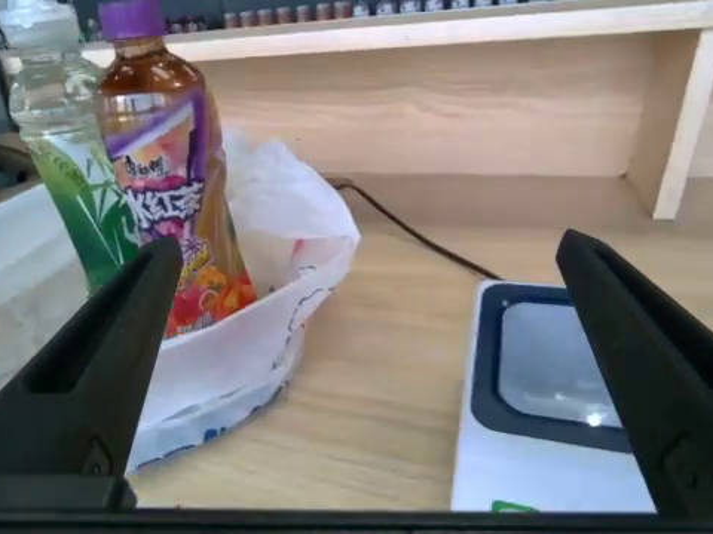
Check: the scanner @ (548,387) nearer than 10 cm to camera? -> no
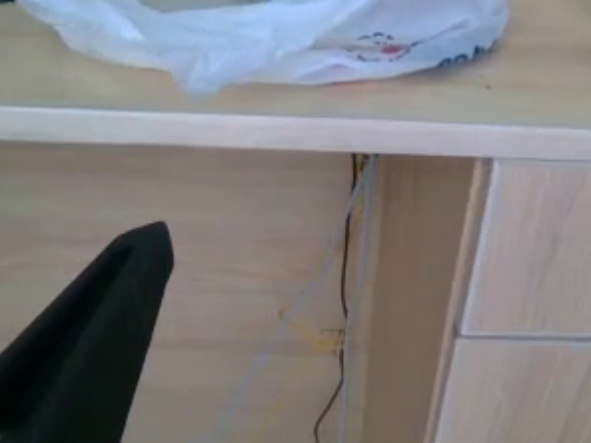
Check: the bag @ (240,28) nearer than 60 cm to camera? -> yes
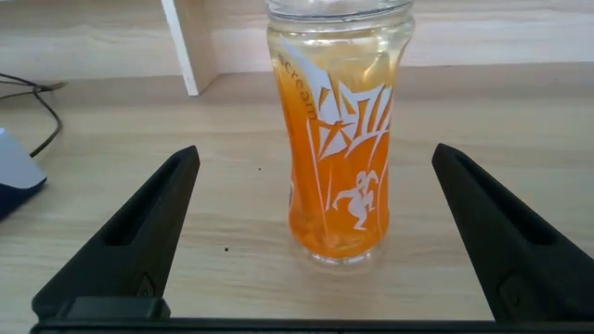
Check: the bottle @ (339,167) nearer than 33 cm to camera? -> yes
